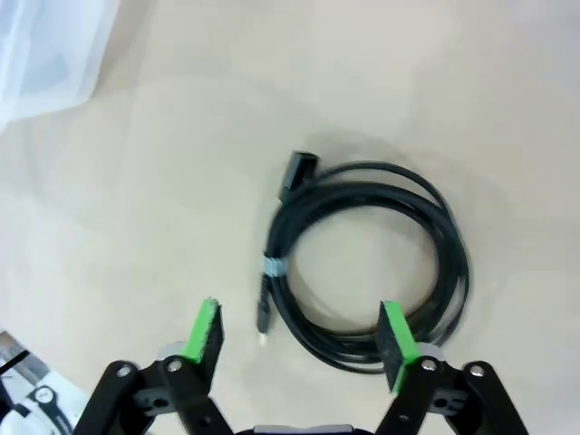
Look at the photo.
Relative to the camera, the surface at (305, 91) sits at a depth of 0.185 m.
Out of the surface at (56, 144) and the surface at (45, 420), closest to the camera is the surface at (56, 144).
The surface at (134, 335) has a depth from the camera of 0.283 m.
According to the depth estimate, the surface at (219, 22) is 0.181 m from the camera.
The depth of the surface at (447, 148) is 0.175 m.
